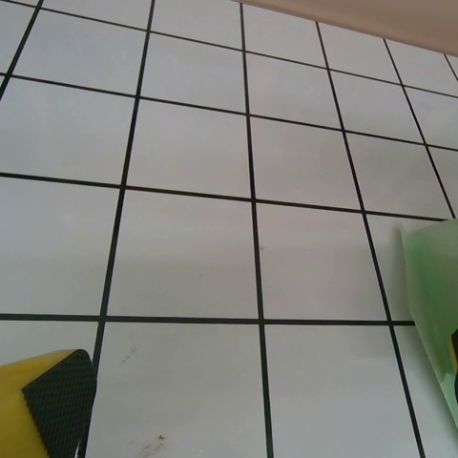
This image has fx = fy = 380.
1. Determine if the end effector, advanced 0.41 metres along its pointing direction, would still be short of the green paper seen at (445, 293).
No
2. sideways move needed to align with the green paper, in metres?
Right by 0.135 metres
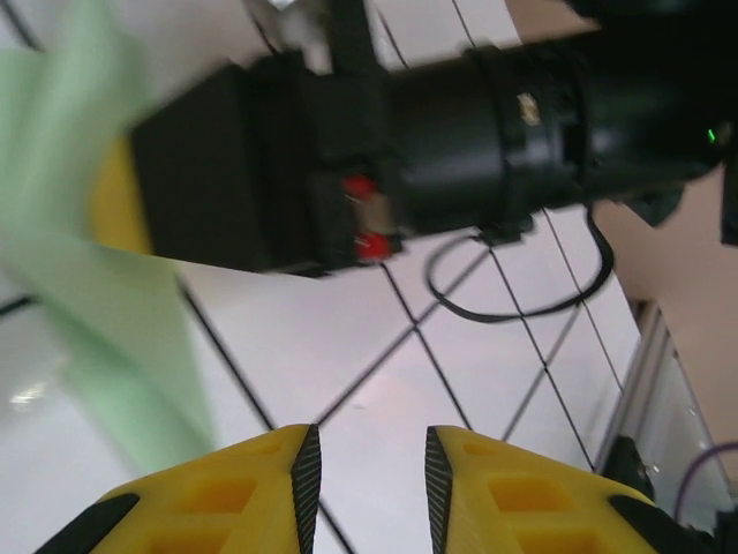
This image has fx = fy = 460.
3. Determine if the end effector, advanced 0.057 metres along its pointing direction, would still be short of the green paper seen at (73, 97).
Yes
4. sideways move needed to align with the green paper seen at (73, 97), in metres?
Left by 0.105 metres
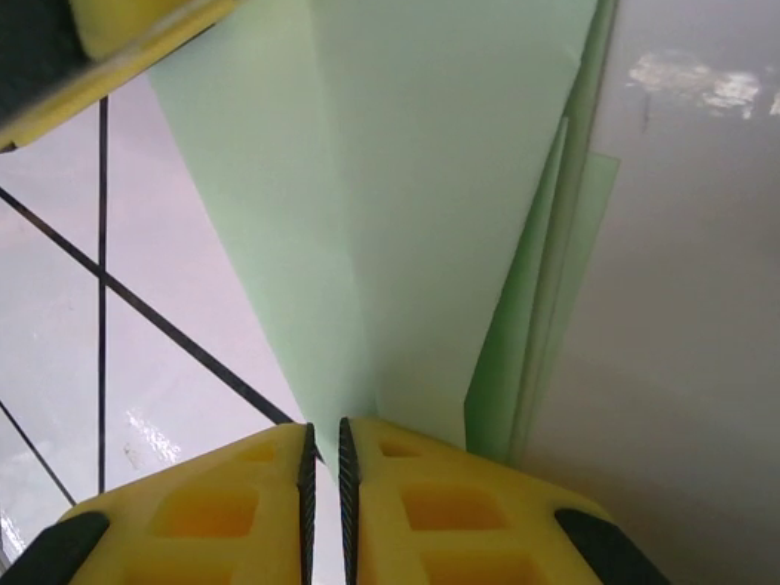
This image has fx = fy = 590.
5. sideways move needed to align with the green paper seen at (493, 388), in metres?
Right by 0.022 metres
